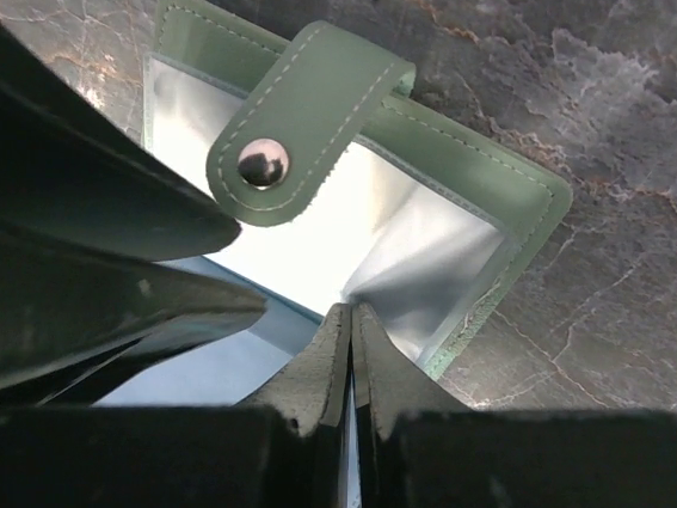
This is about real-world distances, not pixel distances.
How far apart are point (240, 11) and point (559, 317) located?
10.8 centimetres

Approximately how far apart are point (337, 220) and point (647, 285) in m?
0.075

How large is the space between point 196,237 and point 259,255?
4.5 cm

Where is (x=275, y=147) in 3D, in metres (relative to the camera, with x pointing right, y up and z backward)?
(-0.012, 0.020, -0.096)

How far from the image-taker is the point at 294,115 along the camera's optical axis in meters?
0.098

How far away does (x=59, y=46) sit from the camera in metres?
0.151

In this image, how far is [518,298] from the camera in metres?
0.129

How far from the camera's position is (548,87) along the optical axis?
10.3 cm

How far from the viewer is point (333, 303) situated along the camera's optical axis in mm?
147

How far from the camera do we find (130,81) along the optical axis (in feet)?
0.481

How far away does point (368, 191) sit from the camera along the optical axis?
125mm

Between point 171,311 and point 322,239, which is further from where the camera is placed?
point 322,239

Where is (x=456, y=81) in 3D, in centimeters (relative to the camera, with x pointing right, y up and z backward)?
(2.5, 3.7, -11.0)

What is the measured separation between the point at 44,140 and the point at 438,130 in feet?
0.250

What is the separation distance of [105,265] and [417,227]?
7.7cm

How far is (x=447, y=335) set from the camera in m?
0.140

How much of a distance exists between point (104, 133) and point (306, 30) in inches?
1.79

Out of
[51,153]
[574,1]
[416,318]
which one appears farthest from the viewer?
[416,318]

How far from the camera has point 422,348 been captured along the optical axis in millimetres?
146

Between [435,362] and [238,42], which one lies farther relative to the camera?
[435,362]

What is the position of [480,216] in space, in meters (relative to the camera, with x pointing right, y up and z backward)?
(0.033, 0.009, -0.118)

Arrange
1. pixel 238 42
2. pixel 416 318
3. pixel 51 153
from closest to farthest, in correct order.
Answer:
pixel 51 153
pixel 238 42
pixel 416 318

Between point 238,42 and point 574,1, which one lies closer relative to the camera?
point 574,1
